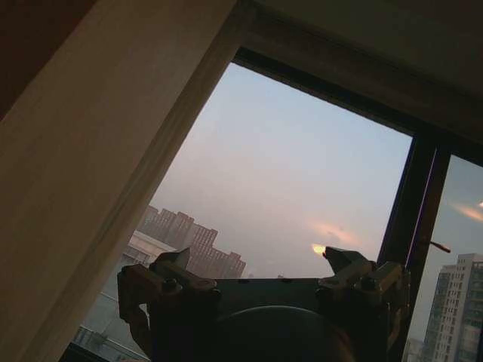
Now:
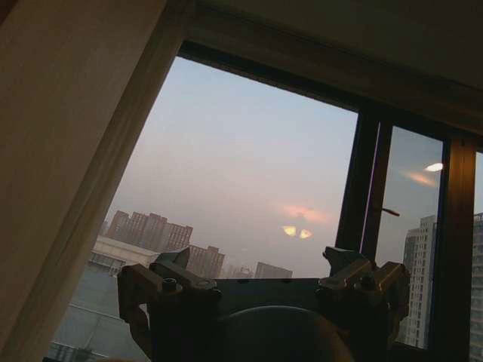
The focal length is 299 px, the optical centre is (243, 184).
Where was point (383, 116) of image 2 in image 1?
[441, 143]
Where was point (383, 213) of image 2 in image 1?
[432, 247]
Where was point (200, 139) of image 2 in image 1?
[244, 147]
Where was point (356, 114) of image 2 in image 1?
[410, 138]
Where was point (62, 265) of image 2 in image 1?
[98, 255]
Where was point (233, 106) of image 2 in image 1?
[282, 117]
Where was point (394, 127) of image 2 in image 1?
[452, 157]
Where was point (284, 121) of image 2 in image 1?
[332, 137]
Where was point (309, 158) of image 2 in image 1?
[355, 179]
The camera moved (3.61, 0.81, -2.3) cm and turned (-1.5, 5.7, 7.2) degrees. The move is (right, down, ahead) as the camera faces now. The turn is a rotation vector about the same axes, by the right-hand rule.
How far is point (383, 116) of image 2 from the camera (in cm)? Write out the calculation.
Match in image 1: (441, 143)
Lens distortion: small
With the camera's turn undone = (441, 143) rotated by (1.5, -5.7, -7.2) degrees = (395, 116)
Shift in x = 395 - 383 = 12 px
Pixels from centre = 395 - 243 = 152 px
Depth = (focal length * move right - pixels from centre * move ahead) / shift = (299 * 3.61 - 152 * (-2.3)) / 12 = (1079.39 - (-349.6)) / 12 = 1428.99 / 12 = 119.1 cm
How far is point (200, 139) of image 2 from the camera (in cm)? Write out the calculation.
Match in image 1: (244, 147)
Lens distortion: small
With the camera's turn undone = (244, 147) rotated by (1.5, -5.7, -7.2) degrees = (209, 141)
Shift in x = 209 - 200 = 9 px, too small to triangulate
Depth ~ 105.4 cm
